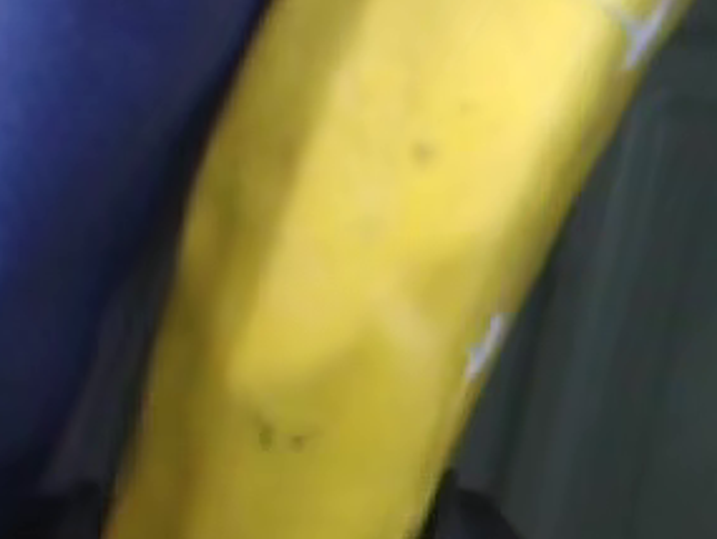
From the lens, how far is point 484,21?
0.089 m

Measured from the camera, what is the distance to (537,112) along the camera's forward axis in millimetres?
91

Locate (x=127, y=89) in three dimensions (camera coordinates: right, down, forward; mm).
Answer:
(-16, -12, 83)

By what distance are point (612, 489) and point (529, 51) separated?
0.630 ft

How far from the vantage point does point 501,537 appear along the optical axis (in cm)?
10.5

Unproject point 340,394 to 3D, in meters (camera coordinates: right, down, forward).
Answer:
(-0.001, 0.009, 0.093)

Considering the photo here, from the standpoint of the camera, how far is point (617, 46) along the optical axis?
9.1 centimetres

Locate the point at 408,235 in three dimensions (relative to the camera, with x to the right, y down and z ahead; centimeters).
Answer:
(0.4, -0.2, 9.1)

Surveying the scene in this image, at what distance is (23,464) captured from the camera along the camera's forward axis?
3.67 inches

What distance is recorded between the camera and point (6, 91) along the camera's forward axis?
0.080 meters

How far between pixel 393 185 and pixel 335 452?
2.1 cm

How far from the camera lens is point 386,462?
0.309 feet

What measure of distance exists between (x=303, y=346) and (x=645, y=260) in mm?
195

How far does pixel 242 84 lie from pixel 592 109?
0.084ft

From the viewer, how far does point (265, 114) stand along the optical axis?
91 millimetres

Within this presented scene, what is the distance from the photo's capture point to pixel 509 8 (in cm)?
8.9
